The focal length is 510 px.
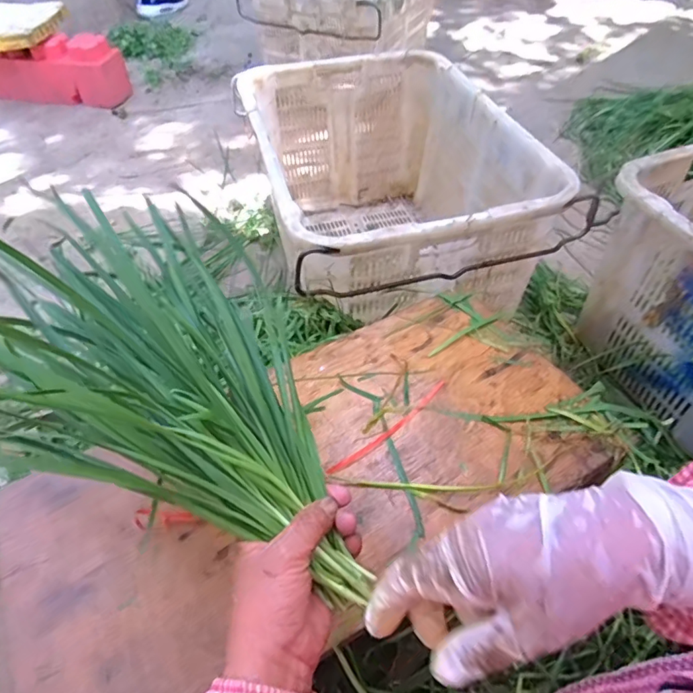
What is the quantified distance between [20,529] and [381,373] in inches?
15.75

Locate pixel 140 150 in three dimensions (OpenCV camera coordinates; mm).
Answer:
(-597, -568, 1474)

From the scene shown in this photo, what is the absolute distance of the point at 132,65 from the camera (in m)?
1.792

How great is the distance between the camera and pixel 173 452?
0.328 metres

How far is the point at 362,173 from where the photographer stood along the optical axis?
1.305 meters

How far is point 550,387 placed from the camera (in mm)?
579

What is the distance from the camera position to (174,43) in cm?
191.0

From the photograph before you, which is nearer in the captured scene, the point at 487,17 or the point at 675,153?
the point at 675,153

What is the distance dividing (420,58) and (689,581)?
44.69 inches

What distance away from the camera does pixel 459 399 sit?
572mm

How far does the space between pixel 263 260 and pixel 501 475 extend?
32.26 inches

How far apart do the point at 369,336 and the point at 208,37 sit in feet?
6.047

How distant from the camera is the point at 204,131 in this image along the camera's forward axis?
153.8cm

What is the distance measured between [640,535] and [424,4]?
1.841m

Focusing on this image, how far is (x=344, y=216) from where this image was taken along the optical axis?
4.153 feet

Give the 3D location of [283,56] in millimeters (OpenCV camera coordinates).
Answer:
(-189, -873, 1530)

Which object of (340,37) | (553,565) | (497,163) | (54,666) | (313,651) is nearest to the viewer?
(553,565)

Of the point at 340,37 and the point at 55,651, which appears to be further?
the point at 340,37

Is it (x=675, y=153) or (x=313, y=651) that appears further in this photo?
(x=675, y=153)

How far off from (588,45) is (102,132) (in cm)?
168.0

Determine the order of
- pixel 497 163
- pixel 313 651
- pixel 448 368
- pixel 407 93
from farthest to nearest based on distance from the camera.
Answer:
pixel 407 93 → pixel 497 163 → pixel 448 368 → pixel 313 651

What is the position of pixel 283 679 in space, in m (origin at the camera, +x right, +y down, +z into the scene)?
(-0.035, 0.186, 0.283)

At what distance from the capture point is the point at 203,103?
1646 millimetres
